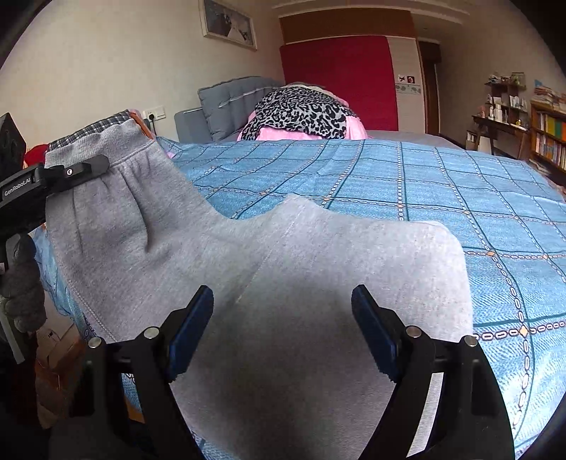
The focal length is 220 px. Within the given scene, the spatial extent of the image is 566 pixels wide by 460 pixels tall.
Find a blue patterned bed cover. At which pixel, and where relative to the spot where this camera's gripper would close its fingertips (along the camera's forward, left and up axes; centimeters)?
[425, 184], offset (24.8, -30.4, 13.4)

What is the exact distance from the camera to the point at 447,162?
46.9cm

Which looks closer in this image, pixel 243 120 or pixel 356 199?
pixel 356 199

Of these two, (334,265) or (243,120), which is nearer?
(334,265)

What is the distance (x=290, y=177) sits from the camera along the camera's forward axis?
1.635ft

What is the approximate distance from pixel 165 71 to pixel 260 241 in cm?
163.5

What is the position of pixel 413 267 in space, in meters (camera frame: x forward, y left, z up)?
(0.146, -0.104, -0.028)

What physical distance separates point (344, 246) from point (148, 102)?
1490mm

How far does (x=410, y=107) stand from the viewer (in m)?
2.80

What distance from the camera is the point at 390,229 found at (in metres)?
0.18

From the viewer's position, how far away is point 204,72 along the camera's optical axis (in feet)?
4.69

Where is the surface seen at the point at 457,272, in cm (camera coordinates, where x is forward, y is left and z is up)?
(13.4, -14.8, -3.5)

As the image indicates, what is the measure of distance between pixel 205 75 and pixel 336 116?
1283 mm

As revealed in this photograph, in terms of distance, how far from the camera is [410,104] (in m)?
2.77

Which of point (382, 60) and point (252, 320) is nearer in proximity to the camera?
point (252, 320)

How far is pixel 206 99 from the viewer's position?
1.24m

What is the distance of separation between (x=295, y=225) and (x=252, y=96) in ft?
6.53

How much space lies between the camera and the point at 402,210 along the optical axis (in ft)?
1.01
